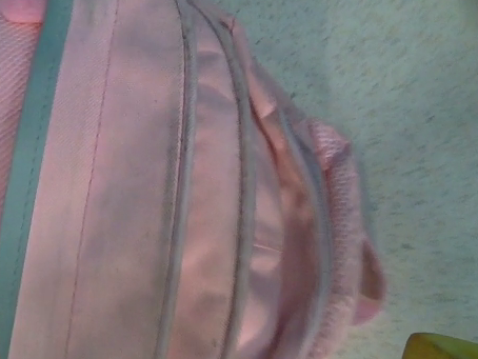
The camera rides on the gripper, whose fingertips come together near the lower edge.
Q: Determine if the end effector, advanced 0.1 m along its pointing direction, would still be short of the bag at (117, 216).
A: no
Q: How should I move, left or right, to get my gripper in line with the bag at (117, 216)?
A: left
